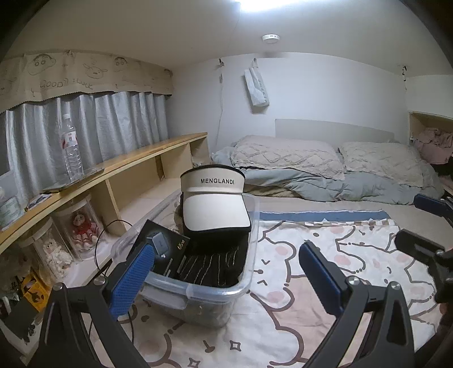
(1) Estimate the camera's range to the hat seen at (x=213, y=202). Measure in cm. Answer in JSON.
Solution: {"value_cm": 37.0}
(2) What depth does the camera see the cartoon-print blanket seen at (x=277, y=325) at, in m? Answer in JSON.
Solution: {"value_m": 0.288}
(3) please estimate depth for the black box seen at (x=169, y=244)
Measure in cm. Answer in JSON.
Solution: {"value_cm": 26.9}
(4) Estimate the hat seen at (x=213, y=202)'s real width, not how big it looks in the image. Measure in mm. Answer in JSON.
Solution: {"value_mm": 141}
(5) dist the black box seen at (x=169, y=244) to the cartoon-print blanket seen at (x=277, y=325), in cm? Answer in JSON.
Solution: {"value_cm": 29.3}
